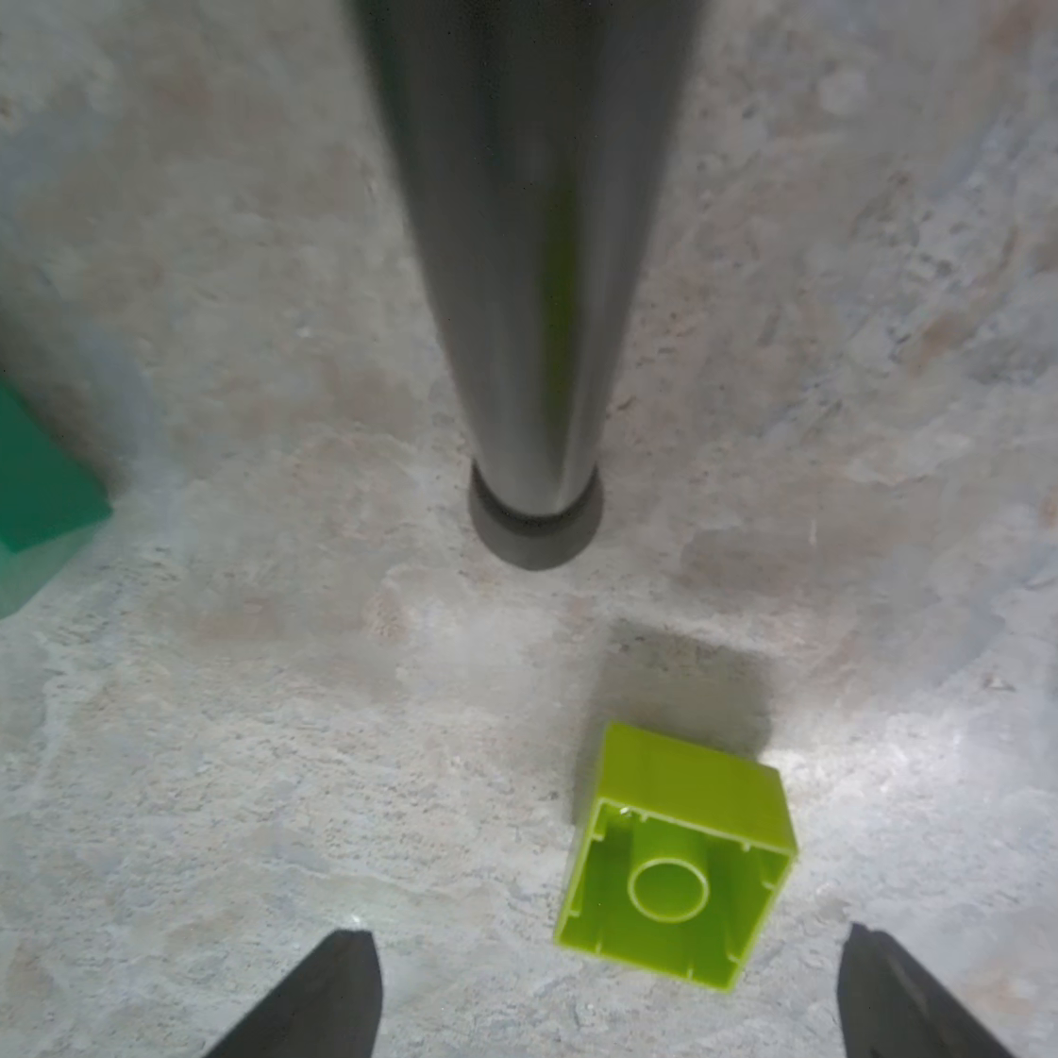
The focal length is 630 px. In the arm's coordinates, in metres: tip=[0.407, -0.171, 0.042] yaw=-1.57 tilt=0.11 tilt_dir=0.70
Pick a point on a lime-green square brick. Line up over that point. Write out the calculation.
Lime-green square brick: pixel (689, 851)
Going straight down, the gripper lands at: (618, 868)
Gap right in the image ≈ 0.012 m
Gap up in the image ≈ 0.008 m
Image right, in the arm's axes = (cos(yaw), sin(yaw)) = (cos(-1.57), sin(-1.57)) = (0.001, -1.000)
Image up, in the arm's axes = (-sin(yaw), cos(yaw)) = (1.000, 0.001)
Move = gap right × image right + gap up × image up = 0.012 × (0.001, -1.000) + 0.008 × (1.000, 0.001) = (0.008, -0.012) m
New position = tip + move = (0.407, -0.171) + (0.008, -0.012) = (0.415, -0.183) m
Distance to move = √(0.008² + (-0.012)²) = 0.014 m
Lined up already (within 0.02 m)? 0.014 < 0.02, so yes
